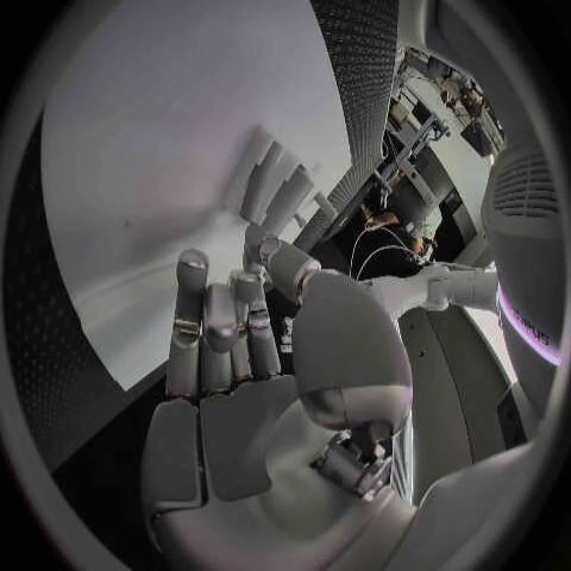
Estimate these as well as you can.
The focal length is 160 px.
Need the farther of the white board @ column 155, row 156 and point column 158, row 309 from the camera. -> Point column 158, row 309
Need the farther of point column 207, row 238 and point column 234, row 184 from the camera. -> Point column 207, row 238
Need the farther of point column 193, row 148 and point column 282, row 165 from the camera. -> Point column 282, row 165
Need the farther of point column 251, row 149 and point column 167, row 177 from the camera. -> Point column 251, row 149
